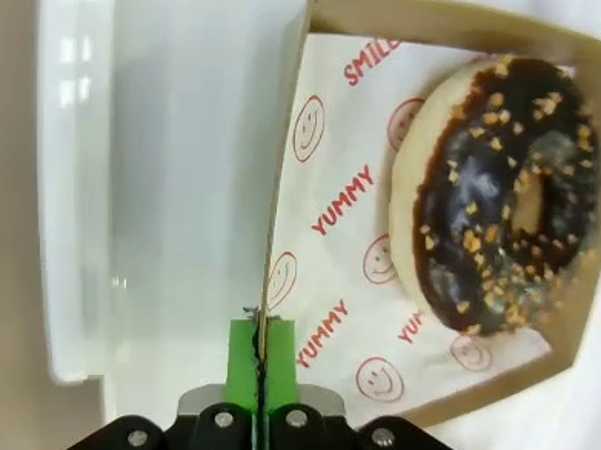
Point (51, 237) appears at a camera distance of 14.1 cm.
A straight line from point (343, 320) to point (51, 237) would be 9.9 cm long.
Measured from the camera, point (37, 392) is 18.4 cm away.
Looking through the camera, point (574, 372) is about 26.9 cm away.
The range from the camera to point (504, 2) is 17.7 cm.
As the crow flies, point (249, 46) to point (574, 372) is 23.8 cm.
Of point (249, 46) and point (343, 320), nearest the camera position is point (249, 46).
